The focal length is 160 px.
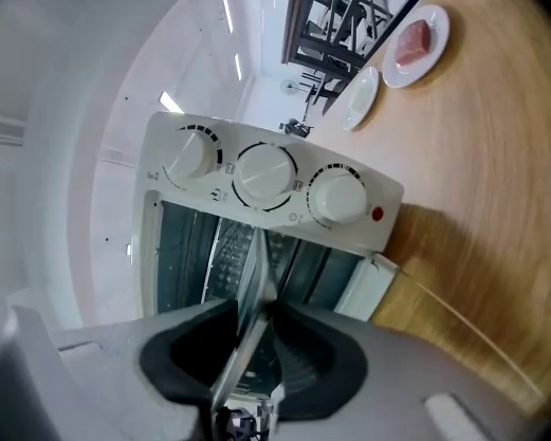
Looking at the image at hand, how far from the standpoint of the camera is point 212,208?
0.427ft

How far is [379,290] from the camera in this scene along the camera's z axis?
130mm

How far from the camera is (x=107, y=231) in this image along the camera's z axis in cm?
192.3

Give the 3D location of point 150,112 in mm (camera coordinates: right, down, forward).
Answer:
(-2432, -2217, 2278)

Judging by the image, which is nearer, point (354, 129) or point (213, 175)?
point (213, 175)

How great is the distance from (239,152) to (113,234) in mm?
3536

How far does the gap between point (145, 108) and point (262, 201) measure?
3821 mm

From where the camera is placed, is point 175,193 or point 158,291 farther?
point 158,291

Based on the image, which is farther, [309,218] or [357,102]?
[357,102]

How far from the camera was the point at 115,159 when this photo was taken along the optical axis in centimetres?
184.1

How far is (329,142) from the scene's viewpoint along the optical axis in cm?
46.1

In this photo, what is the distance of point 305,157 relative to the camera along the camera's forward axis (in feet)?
0.41

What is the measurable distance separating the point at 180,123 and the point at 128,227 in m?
3.69

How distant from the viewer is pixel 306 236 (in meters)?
0.14

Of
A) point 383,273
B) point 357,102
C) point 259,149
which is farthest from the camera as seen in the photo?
point 357,102

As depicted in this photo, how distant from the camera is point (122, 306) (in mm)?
2159

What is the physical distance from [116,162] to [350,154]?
3353 mm

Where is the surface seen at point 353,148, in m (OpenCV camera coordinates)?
(0.165, -0.149, 0.307)

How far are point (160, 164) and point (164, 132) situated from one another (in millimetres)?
29

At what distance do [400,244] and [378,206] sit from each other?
0.06m

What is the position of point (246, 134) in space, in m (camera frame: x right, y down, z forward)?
(-0.022, -0.069, 0.118)

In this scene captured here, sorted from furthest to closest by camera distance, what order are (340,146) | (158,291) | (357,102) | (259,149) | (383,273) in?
(340,146) > (357,102) > (158,291) > (383,273) > (259,149)

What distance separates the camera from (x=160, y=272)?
0.510 feet
